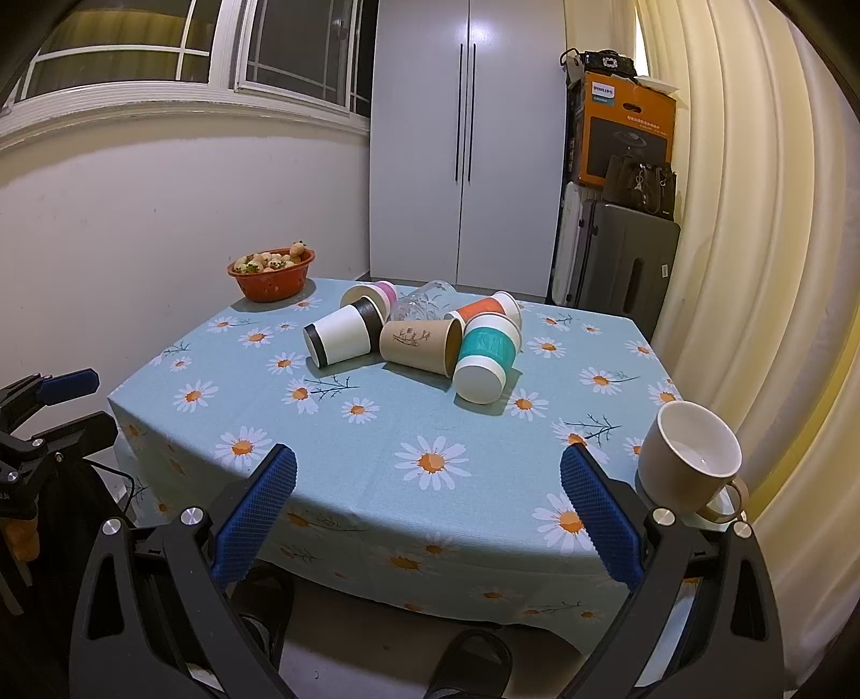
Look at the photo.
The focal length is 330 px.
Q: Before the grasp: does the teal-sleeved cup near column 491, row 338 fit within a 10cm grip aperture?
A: yes
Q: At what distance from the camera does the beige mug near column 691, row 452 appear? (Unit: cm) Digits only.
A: 24.8
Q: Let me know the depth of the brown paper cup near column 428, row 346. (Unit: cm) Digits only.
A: 36.9
